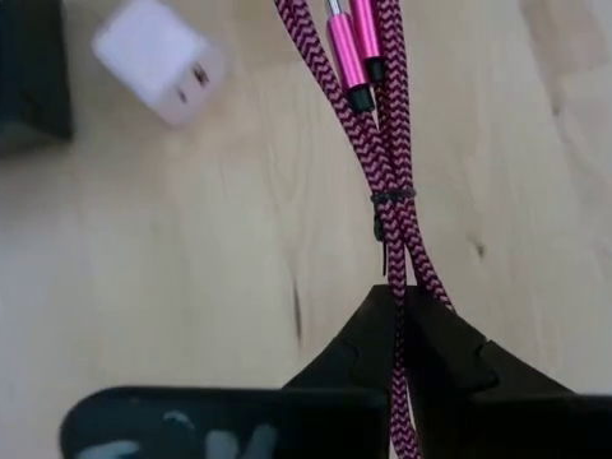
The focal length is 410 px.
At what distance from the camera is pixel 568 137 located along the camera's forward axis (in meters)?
0.18

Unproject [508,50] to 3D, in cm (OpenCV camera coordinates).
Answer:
(9.7, -8.6, 18.9)

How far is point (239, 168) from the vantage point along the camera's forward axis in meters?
0.20

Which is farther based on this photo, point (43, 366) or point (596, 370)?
point (43, 366)

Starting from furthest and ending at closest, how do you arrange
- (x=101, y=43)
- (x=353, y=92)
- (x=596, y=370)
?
(x=101, y=43)
(x=596, y=370)
(x=353, y=92)

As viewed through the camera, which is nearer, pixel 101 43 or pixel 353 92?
pixel 353 92

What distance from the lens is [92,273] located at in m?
0.21

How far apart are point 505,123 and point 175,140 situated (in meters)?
0.16

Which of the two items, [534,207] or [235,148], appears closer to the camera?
[534,207]

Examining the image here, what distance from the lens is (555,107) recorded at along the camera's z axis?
0.18 metres

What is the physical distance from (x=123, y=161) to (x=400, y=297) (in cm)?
17.6

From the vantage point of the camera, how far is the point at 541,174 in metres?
0.18

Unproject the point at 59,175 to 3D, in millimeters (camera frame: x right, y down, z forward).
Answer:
(-125, -28, 222)

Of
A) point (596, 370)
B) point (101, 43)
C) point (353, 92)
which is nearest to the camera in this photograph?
point (353, 92)

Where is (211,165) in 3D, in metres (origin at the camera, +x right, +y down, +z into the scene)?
(-0.046, -0.032, 0.208)

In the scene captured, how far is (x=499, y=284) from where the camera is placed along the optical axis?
17.4 centimetres

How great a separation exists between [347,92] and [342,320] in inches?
4.69

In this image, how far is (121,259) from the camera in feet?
0.69

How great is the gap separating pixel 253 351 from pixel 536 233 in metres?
0.14

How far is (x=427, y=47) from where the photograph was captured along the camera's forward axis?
197mm

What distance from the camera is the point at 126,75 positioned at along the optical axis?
0.642ft

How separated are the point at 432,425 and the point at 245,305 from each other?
13.4 centimetres

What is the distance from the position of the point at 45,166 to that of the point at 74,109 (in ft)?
0.11
